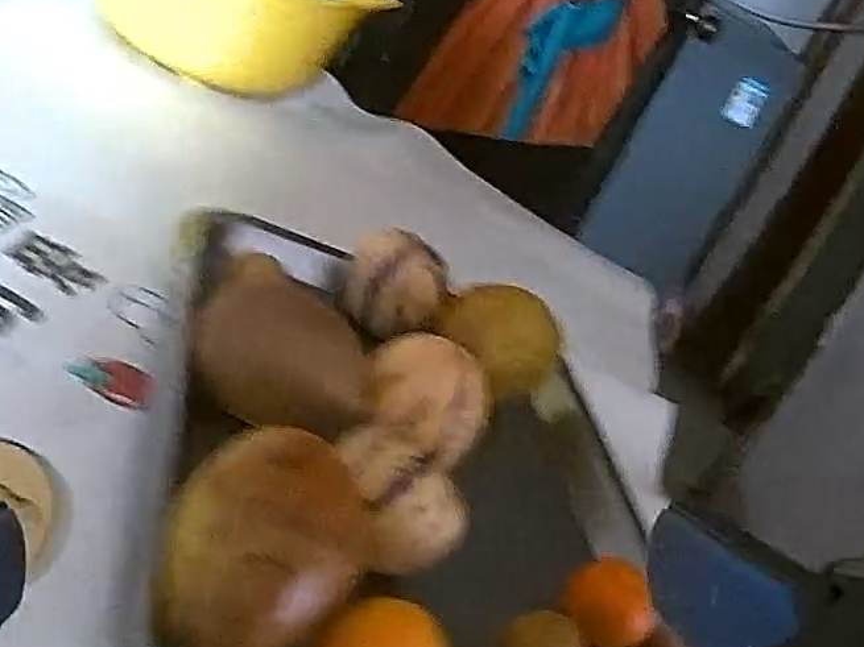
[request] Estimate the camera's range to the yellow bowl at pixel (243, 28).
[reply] 593 millimeters
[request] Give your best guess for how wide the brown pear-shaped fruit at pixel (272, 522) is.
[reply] 63 millimeters
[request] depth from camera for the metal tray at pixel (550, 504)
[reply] 385 millimeters
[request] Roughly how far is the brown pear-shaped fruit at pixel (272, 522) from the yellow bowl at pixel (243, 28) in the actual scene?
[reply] 418 millimeters
